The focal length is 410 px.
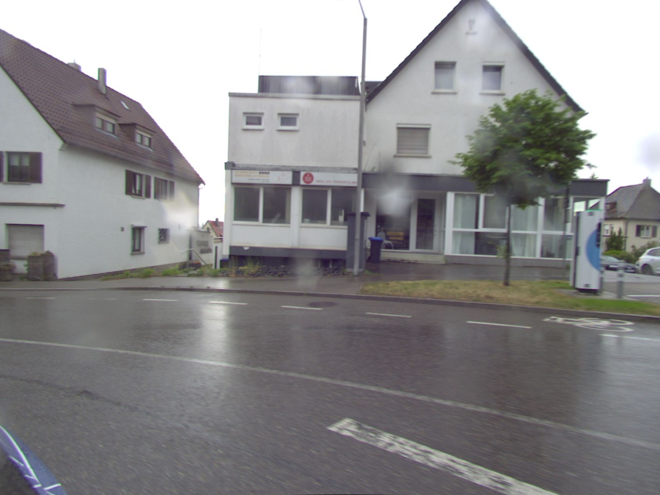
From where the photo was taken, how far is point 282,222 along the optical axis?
16.5 m

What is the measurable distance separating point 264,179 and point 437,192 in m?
6.96

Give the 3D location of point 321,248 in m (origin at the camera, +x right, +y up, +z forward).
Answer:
(-0.34, -0.06, 16.33)

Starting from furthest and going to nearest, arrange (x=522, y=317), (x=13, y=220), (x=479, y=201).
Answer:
(x=13, y=220)
(x=479, y=201)
(x=522, y=317)

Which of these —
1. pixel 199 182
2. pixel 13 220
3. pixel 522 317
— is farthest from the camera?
pixel 199 182

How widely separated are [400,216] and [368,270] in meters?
7.97

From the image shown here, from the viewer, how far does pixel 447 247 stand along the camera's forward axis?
17.3 metres

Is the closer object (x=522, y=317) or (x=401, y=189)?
(x=522, y=317)

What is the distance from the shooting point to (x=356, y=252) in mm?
13795

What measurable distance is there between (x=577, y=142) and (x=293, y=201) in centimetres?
1018

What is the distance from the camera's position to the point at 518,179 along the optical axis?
8.95 m

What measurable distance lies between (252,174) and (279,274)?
14.9ft

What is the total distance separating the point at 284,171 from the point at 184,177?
581 inches

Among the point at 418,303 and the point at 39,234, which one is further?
the point at 39,234

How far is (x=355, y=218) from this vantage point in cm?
1374

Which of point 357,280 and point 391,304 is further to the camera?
point 357,280

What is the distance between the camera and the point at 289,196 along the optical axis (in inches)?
649

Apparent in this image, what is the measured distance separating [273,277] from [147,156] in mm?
16149

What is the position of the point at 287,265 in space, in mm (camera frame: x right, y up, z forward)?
(-1703, -690, 16677)

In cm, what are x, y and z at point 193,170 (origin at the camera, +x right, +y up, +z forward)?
(-1042, 573, 3194)

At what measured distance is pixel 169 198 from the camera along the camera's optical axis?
27.4 m

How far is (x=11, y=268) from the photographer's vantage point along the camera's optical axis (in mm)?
15981

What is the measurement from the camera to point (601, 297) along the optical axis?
26.4ft
